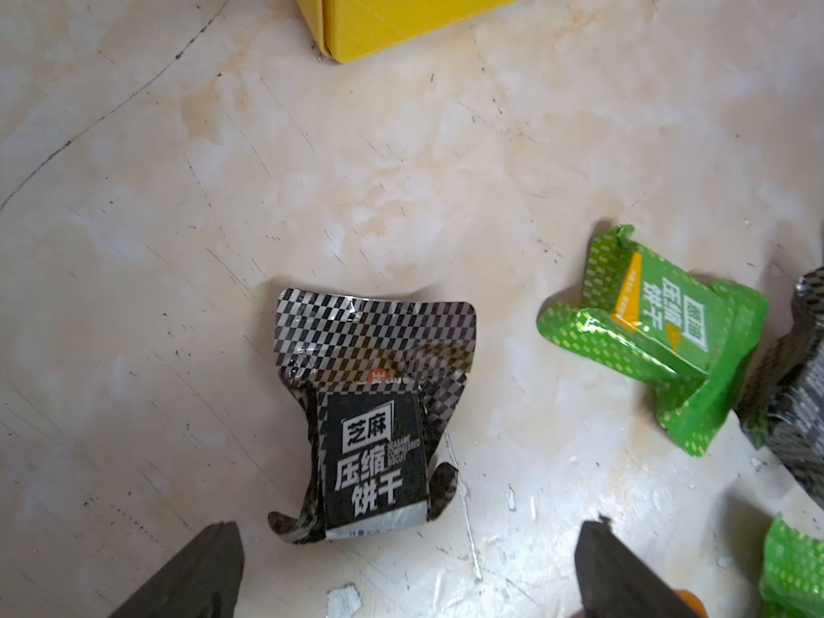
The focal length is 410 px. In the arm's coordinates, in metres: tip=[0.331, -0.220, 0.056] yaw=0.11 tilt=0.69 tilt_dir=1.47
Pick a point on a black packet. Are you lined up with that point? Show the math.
Black packet: pixel (367, 421)
Going straight down, the gripper lands at: (386, 520)
Error right in the image ≈ -0.005 m
Error up in the image ≈ 0.026 m
Image right, in the arm's axes = (cos(yaw), sin(yaw)) = (cos(0.11), sin(0.11)) = (0.994, 0.110)
Image up, in the arm's axes = (-sin(yaw), cos(yaw)) = (-0.110, 0.994)
Move = error right × image right + error up × image up = -0.005 × (0.994, 0.110) + 0.026 × (-0.110, 0.994) = (-0.008, 0.025) m
Target = tip + move = (0.331, -0.220) + (-0.008, 0.025) = (0.323, -0.195) m
Distance to move = √((-0.008)² + 0.025²) = 0.026 m
Lined up (within 0.02 m)? 0.026 ≥ 0.02, so no
